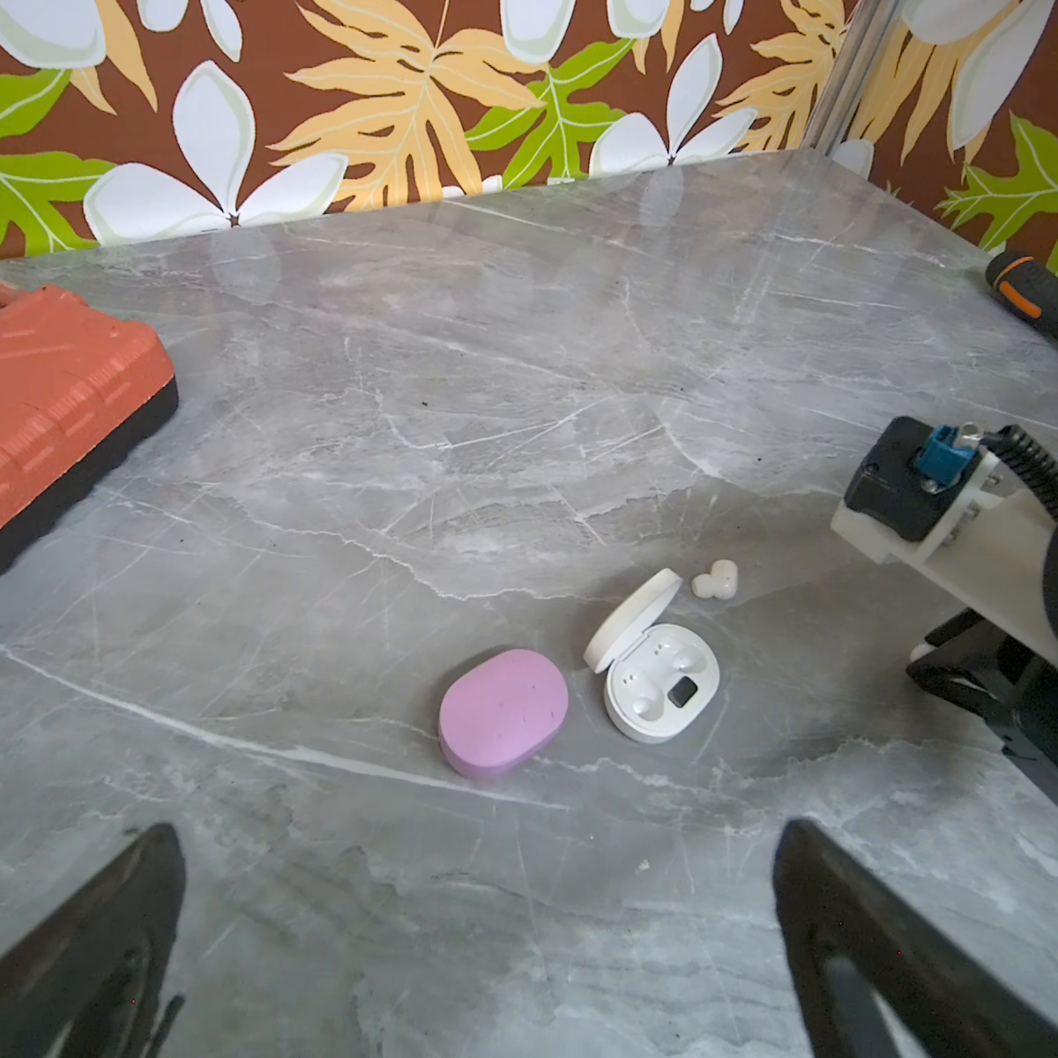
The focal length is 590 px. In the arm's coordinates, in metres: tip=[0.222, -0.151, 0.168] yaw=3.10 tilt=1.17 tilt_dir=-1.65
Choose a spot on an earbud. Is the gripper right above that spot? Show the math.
Earbud: at (711, 585)
Going straight down, the gripper lands at: (435, 980)
Gap right in the image ≈ 0.142 m
Gap up in the image ≈ 0.159 m
Image right, in the arm's axes = (cos(yaw), sin(yaw)) = (cos(3.10), sin(3.10)) = (-0.999, 0.042)
Image up, in the arm's axes = (-sin(yaw), cos(yaw)) = (-0.042, -0.999)
Move = gap right × image right + gap up × image up = 0.142 × (-0.999, 0.042) + 0.159 × (-0.042, -0.999) = (-0.149, -0.153) m
New position = tip + move = (0.222, -0.151) + (-0.149, -0.153) = (0.073, -0.304) m
Distance to move = √((-0.149)² + (-0.153)²) = 0.214 m
Lined up (within 0.02 m)? 0.214 ≥ 0.02, so no
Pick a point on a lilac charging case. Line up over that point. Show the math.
Lilac charging case: at (506, 703)
Going straight down, the gripper lands at: (435, 980)
Gap right in the image ≈ 0.026 m
Gap up in the image ≈ 0.087 m
Image right, in the arm's axes = (cos(yaw), sin(yaw)) = (cos(3.10), sin(3.10)) = (-0.999, 0.042)
Image up, in the arm's axes = (-sin(yaw), cos(yaw)) = (-0.042, -0.999)
Move = gap right × image right + gap up × image up = 0.026 × (-0.999, 0.042) + 0.087 × (-0.042, -0.999) = (-0.030, -0.086) m
New position = tip + move = (0.222, -0.151) + (-0.030, -0.086) = (0.192, -0.237) m
Distance to move = √((-0.030)² + (-0.086)²) = 0.091 m
Lined up already (within 0.02 m)? 0.091 ≥ 0.02, so no
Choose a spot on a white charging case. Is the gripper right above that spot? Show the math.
White charging case: at (659, 659)
Going straight down, the gripper lands at: (435, 980)
Gap right in the image ≈ 0.101 m
Gap up in the image ≈ 0.113 m
Image right, in the arm's axes = (cos(yaw), sin(yaw)) = (cos(3.10), sin(3.10)) = (-0.999, 0.042)
Image up, in the arm's axes = (-sin(yaw), cos(yaw)) = (-0.042, -0.999)
Move = gap right × image right + gap up × image up = 0.101 × (-0.999, 0.042) + 0.113 × (-0.042, -0.999) = (-0.106, -0.109) m
New position = tip + move = (0.222, -0.151) + (-0.106, -0.109) = (0.116, -0.260) m
Distance to move = √((-0.106)² + (-0.109)²) = 0.152 m
Lined up (within 0.02 m)? 0.152 ≥ 0.02, so no
